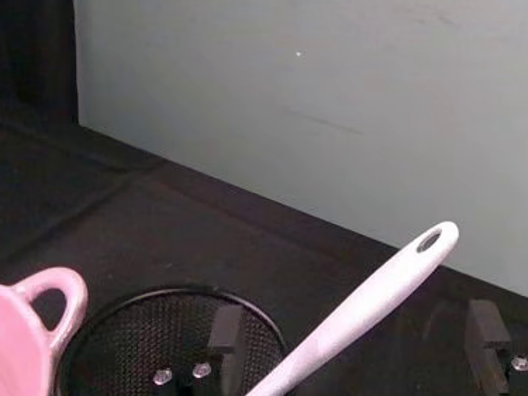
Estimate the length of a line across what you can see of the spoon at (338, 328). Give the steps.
True size ≈ 1.3 cm
Edges: (328, 317), (352, 343)
Apparent size = sqrt((352 - 328)^2 + (343 - 317)^2) = 35 px
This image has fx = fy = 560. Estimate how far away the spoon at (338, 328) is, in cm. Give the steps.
Distance from the camera = focal length * true size / apparent size = 560 * 1.3 / 35 = 20.8 cm
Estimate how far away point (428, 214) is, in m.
0.797
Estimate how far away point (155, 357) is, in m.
0.252
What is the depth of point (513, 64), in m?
0.683
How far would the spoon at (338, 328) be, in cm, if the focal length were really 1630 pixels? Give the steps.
Distance from the camera = focal length * true size / apparent size = 1630 * 1.3 / 35 = 60.5 cm
